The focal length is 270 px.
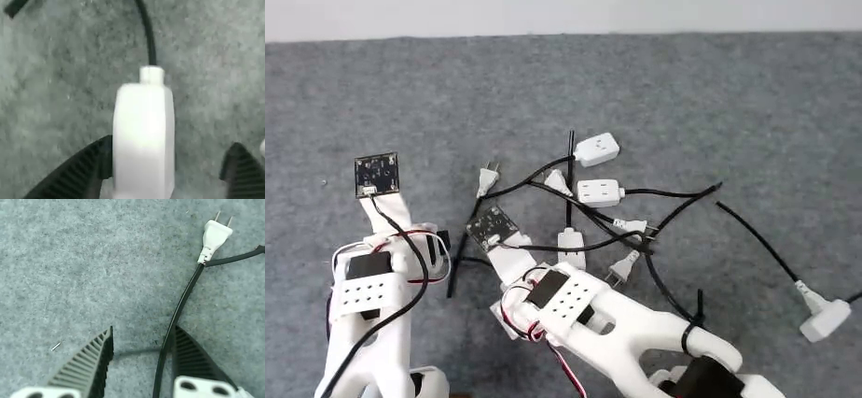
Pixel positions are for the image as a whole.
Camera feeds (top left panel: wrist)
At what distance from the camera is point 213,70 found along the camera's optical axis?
4.83 inches

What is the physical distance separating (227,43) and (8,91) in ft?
0.348

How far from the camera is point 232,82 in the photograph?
0.403ft

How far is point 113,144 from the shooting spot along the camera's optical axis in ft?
0.379

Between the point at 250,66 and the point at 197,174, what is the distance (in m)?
0.057

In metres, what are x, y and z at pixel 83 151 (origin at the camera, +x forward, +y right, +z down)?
(0.113, -0.021, 0.022)

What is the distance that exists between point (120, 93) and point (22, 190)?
0.076 meters

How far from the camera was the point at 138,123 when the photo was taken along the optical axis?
0.109 metres

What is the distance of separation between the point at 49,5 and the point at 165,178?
9.3 centimetres

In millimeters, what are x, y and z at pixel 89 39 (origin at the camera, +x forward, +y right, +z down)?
(125, -20, -28)

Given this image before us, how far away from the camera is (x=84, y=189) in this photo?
94 millimetres

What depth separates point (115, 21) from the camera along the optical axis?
12.3cm

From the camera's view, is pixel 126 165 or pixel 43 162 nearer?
pixel 126 165

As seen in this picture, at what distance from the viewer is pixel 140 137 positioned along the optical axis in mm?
109

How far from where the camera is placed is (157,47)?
0.123 meters

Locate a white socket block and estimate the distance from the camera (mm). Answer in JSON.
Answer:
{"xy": [143, 144], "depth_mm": 109}
